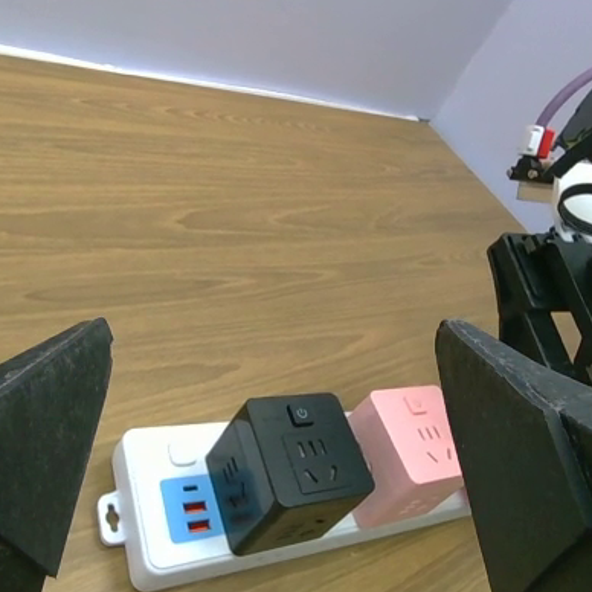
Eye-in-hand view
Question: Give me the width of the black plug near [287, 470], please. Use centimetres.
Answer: Close to 7.9 cm.

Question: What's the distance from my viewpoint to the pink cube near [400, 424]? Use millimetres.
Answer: I'd say 341 mm.

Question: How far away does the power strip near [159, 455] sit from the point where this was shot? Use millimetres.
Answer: About 324 mm from the camera.

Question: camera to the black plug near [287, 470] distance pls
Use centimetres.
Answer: Depth: 28.6 cm.

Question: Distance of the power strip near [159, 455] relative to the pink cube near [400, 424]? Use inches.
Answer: Just about 5.3 in.

